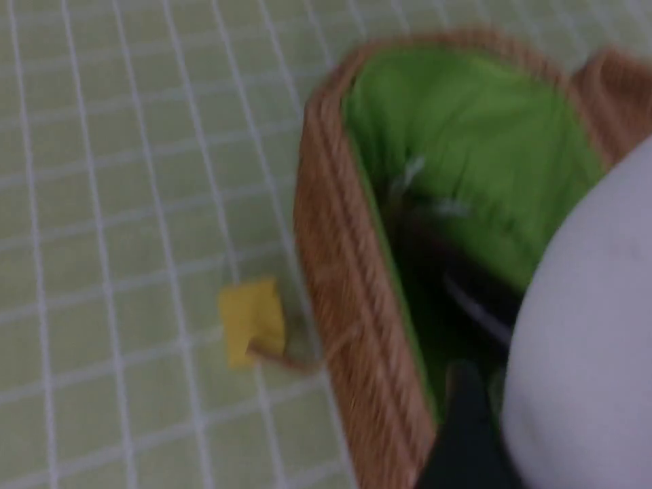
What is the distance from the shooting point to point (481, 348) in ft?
1.223

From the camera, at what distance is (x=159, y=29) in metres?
0.531

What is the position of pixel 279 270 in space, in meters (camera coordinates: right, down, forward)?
(-0.032, 0.018, 0.430)

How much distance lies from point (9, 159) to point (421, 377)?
347 millimetres

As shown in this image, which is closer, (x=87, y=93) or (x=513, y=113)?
(x=513, y=113)

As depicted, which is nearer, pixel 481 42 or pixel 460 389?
pixel 460 389

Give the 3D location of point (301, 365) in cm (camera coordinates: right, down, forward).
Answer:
(-1.5, 7.8, 39.7)

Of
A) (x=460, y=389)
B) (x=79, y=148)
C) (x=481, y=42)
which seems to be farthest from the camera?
(x=79, y=148)

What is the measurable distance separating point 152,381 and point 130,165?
0.543 feet

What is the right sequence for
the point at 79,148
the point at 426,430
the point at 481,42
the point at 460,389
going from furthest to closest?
the point at 79,148
the point at 481,42
the point at 426,430
the point at 460,389

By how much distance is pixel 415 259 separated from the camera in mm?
385

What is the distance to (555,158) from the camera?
1.179 ft

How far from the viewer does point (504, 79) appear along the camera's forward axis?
14.02 inches

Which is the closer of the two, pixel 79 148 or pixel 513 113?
pixel 513 113

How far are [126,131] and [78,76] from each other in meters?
0.066

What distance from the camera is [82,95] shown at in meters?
0.493

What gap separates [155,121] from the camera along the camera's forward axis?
486 millimetres

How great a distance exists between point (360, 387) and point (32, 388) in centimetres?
20.6

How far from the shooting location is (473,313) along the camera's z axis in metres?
0.366

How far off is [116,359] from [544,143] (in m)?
0.292

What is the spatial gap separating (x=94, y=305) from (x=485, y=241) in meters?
0.257

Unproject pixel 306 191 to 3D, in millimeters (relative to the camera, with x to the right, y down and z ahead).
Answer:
(-11, -31, 365)

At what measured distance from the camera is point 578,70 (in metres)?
0.391
